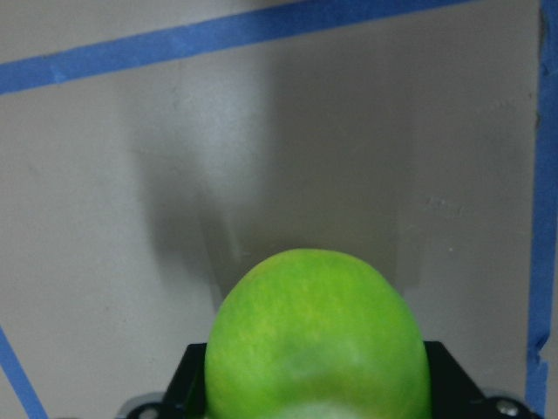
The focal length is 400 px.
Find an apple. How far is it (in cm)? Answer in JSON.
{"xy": [315, 338], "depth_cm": 11.9}
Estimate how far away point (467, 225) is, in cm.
16.2
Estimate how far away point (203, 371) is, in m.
0.139
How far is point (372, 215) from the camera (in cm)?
16.1
